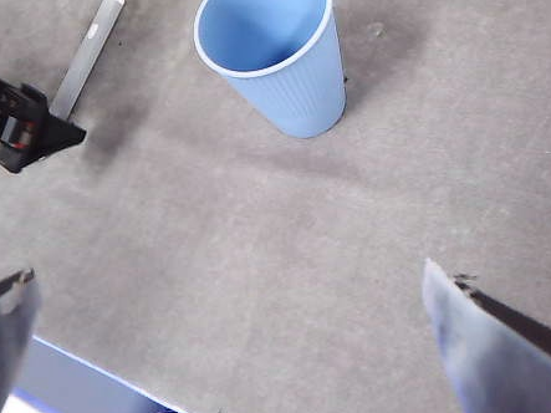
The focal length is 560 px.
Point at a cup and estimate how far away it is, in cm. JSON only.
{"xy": [277, 49], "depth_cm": 40.0}
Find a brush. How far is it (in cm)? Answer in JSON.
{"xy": [96, 49], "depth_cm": 50.9}
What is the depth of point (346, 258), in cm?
35.9
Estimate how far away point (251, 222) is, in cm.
39.2
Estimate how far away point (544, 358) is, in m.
0.092
